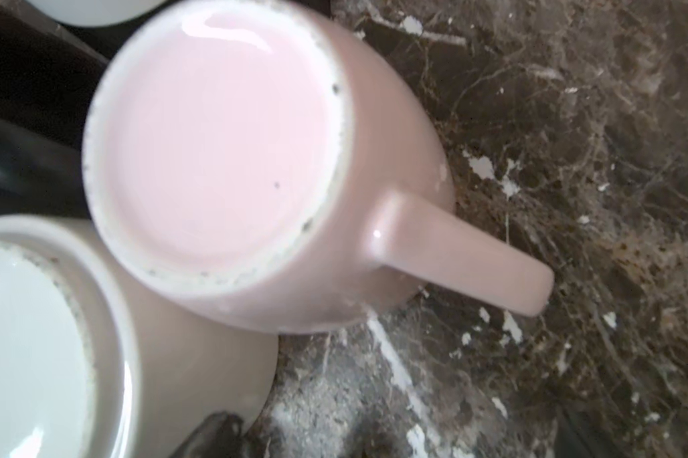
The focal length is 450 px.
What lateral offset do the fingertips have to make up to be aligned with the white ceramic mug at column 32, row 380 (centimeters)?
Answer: Left 8.1 cm
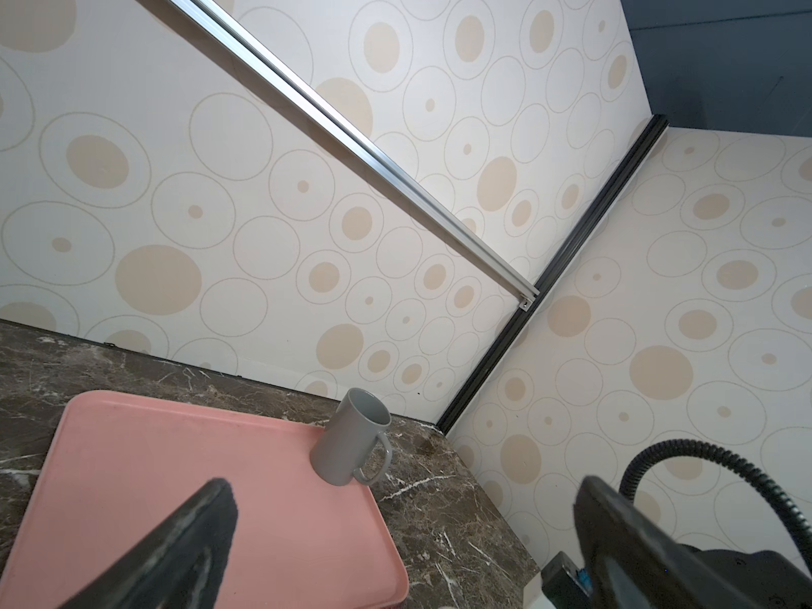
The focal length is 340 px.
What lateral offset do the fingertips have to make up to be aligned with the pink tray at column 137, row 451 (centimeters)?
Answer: Left 28.5 cm
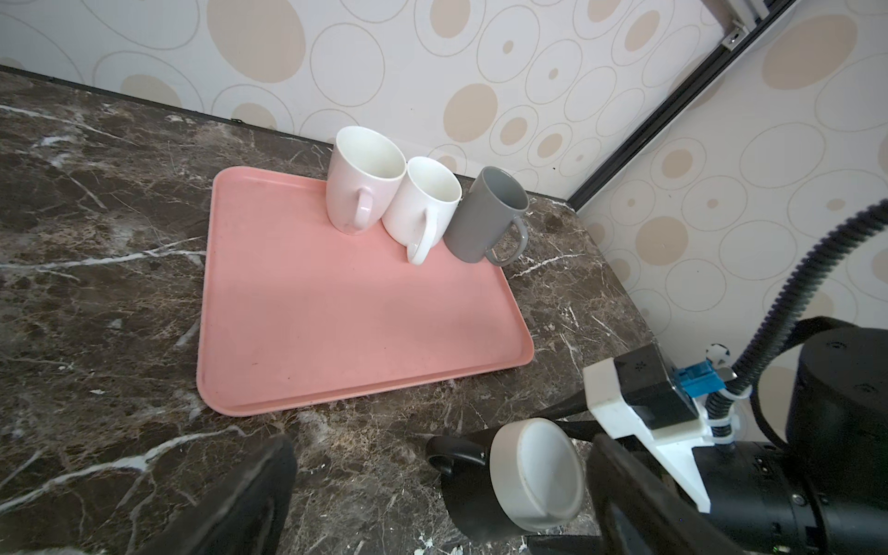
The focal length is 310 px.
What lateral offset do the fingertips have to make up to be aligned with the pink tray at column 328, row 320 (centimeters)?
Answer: Left 11.4 cm
